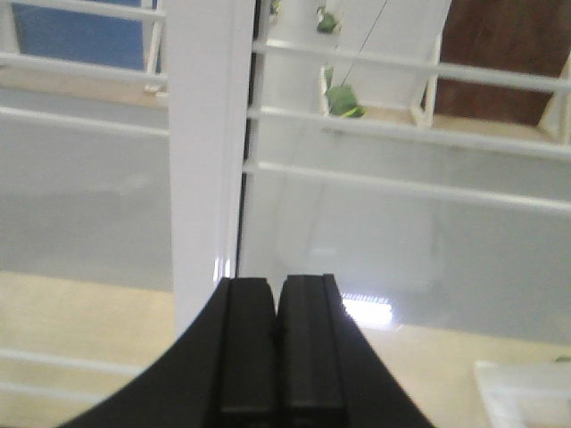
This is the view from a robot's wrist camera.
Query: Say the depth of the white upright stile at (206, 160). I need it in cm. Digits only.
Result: 47.3
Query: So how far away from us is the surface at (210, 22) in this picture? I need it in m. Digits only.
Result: 0.399
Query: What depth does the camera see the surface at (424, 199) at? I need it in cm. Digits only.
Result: 50.2
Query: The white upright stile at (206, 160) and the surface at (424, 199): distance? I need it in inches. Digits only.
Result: 9.8
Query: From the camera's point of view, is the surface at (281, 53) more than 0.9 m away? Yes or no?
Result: No.
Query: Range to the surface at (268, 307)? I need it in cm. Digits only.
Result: 10.1
